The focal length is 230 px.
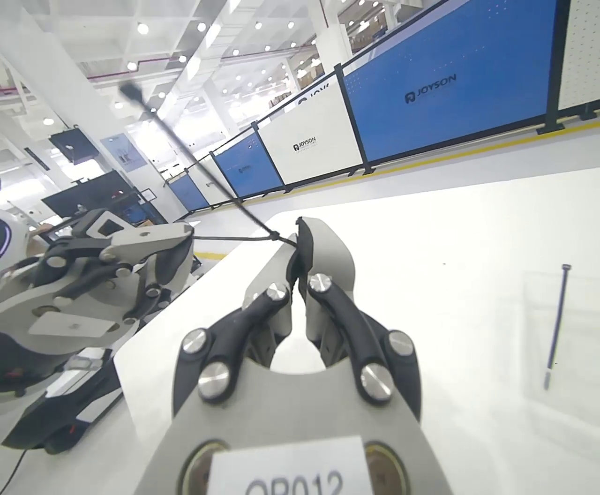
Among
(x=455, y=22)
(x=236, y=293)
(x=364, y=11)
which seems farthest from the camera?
(x=364, y=11)

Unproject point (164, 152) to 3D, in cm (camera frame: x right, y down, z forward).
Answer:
(-375.1, -225.6, 560.1)

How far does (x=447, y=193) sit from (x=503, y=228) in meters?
0.14

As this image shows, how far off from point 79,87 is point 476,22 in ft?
20.46

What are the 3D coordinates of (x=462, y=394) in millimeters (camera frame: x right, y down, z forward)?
(131, 132, 174)

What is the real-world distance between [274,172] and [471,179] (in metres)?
2.37

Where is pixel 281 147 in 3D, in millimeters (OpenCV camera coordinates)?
(-298, -1189, 2827)

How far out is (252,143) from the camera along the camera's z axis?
9.861 ft

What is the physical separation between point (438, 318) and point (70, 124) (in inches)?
245.36

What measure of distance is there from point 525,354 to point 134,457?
1.55m

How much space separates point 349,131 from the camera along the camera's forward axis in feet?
7.52

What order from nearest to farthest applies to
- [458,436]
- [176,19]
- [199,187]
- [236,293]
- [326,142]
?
[458,436]
[236,293]
[326,142]
[199,187]
[176,19]

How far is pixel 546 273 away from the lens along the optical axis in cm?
22.3

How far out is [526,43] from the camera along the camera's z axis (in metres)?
1.38

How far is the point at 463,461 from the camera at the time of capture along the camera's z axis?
14.5 cm

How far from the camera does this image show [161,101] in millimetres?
6114

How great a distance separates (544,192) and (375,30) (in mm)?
7778

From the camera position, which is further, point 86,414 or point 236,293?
point 86,414

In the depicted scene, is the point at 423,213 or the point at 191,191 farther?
the point at 191,191

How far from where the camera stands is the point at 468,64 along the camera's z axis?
62.20 inches

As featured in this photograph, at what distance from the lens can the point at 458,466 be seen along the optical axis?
0.14m

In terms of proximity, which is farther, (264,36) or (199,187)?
(264,36)

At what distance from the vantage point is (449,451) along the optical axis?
15.2 centimetres
